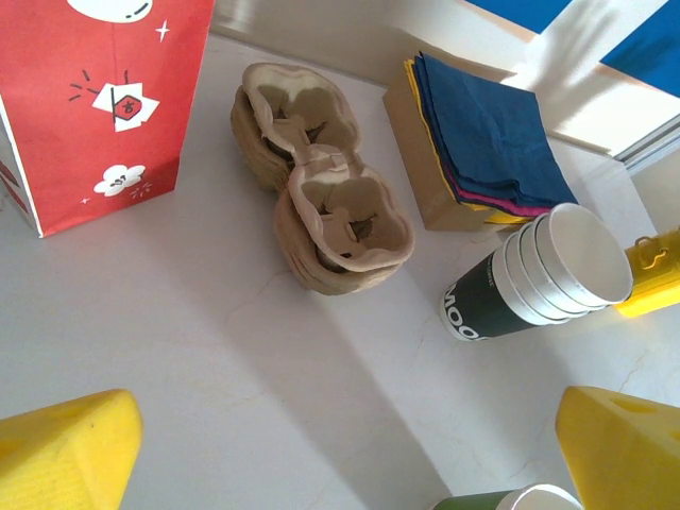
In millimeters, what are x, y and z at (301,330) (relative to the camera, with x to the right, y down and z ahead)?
(-34, 67, 365)

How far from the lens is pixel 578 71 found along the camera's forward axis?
62.8 cm

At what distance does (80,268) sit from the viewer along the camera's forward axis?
12.27 inches

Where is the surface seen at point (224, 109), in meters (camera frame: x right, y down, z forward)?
(-0.122, -0.152, 0.438)

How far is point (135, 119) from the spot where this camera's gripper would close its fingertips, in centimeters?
23.9

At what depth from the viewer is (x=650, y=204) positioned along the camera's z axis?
798 mm

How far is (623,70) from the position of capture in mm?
635

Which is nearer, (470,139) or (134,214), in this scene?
(134,214)

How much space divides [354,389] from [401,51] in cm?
44.5

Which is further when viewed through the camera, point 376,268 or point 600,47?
point 600,47

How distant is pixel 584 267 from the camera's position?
332 millimetres

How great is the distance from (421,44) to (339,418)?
47.9 cm

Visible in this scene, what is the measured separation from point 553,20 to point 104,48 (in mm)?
561

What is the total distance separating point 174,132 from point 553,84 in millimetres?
598

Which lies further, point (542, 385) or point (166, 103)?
point (542, 385)

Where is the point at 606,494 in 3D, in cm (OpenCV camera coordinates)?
(5.0, 4.5, 7.8)

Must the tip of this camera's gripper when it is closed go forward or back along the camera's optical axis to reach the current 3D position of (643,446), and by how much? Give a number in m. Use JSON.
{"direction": "back", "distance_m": 0.025}

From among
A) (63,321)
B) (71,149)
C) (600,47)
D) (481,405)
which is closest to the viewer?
(71,149)

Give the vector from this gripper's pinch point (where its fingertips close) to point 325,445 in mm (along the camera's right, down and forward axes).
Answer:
(-14, 117, 237)

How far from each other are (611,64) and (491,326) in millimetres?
501

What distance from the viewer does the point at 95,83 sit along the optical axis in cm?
21.8

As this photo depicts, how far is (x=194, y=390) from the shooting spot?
0.309 m

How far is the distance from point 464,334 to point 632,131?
629mm

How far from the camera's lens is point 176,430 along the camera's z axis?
0.292 meters

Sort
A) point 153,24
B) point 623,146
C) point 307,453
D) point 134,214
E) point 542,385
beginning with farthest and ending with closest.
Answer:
point 623,146 > point 542,385 > point 134,214 > point 307,453 > point 153,24

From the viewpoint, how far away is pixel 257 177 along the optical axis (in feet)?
1.235

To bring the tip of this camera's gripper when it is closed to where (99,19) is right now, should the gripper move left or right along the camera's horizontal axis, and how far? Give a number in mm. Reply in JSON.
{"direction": "left", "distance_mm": 114}
